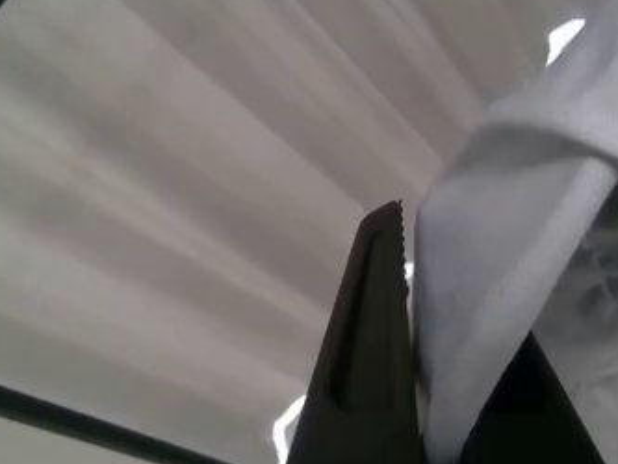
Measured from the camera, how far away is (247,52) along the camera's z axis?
3.647ft

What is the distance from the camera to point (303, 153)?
1.248 metres

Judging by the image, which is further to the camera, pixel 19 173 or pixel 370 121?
pixel 370 121

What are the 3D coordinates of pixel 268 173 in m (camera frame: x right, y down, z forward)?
(-0.075, -0.119, 1.230)

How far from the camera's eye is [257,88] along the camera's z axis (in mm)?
1145

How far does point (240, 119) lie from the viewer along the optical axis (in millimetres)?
1153

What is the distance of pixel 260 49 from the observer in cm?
112.2

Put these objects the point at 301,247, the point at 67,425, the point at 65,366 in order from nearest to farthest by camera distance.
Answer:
the point at 67,425
the point at 65,366
the point at 301,247

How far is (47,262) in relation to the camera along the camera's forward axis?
106.7cm

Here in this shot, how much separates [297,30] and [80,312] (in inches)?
26.00

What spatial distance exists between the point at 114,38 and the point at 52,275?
41.8cm

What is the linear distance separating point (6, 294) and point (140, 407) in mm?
374

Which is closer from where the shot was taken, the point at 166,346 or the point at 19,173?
the point at 19,173

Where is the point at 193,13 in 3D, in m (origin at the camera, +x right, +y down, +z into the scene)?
(-0.189, -0.370, 1.037)

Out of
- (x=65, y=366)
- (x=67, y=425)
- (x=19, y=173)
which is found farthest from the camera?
(x=65, y=366)

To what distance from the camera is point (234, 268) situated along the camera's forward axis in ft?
4.156

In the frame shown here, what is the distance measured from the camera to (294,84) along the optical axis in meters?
1.183

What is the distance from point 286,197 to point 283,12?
14.62 inches

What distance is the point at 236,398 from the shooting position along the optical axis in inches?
55.98

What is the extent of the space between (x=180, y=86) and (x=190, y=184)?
0.184 m

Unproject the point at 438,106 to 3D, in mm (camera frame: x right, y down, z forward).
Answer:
(311, -295, 1387)

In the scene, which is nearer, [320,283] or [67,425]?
[67,425]

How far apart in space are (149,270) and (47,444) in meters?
0.387
